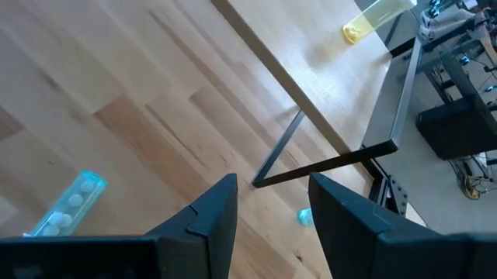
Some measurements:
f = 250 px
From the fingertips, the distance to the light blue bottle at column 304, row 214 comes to 26 cm.
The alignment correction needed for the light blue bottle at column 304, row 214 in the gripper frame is 6 cm to the right and 16 cm down.
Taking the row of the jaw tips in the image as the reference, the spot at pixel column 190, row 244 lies below it.
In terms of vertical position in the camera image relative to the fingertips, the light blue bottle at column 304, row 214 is further down.
